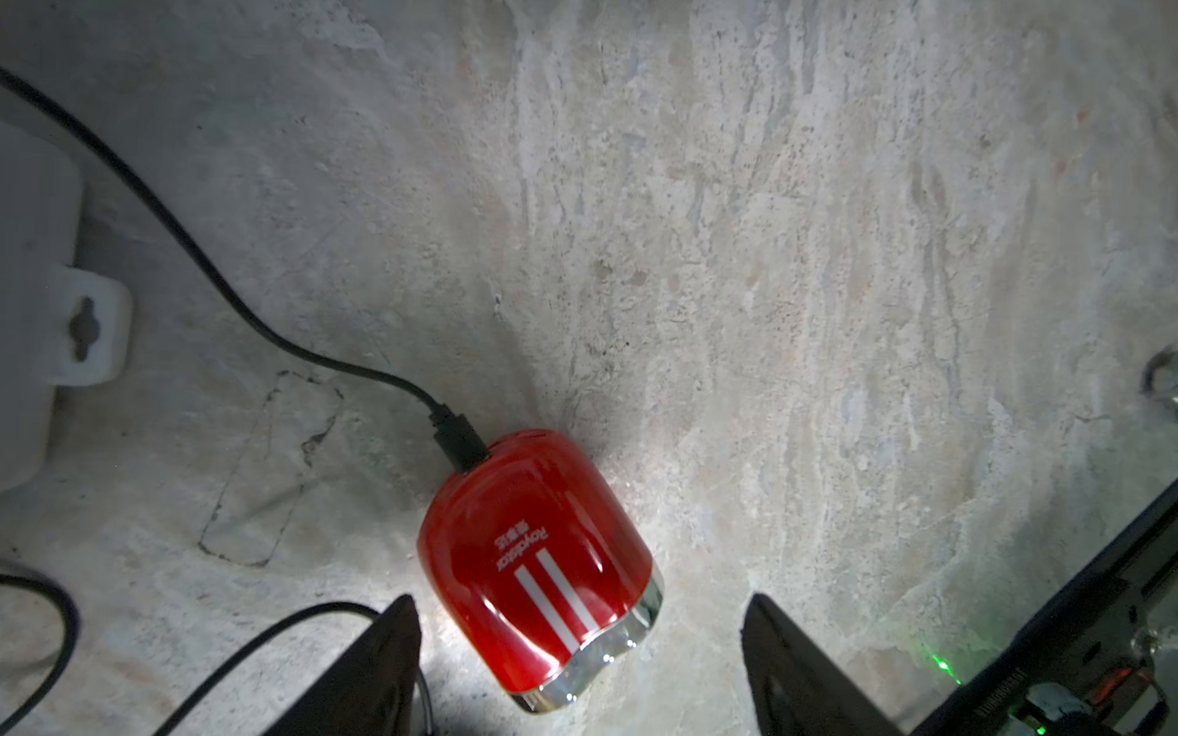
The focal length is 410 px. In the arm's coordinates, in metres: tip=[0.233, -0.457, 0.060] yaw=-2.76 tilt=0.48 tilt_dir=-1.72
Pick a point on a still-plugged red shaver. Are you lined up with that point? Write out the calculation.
Still-plugged red shaver: at (535, 568)
Where the gripper would land: (568, 574)
Gap right in the picture ~ -0.009 m
Gap up in the picture ~ 0.002 m
Picture right, in the arm's axes = (cos(yaw), sin(yaw)) = (cos(-2.76), sin(-2.76)) = (-0.928, -0.372)
Picture up, in the arm's axes = (-sin(yaw), cos(yaw)) = (0.372, -0.928)
Move = gap right * picture right + gap up * picture up = -0.009 * (-0.928, -0.372) + 0.002 * (0.372, -0.928) = (0.009, 0.001) m
Goal = tip + move = (0.233, -0.457) + (0.009, 0.001) = (0.242, -0.456) m
Length of the move = sqrt(0.009**2 + 0.001**2) = 0.009 m
Lined up (within 0.02 m)? 0.009 < 0.02, so yes
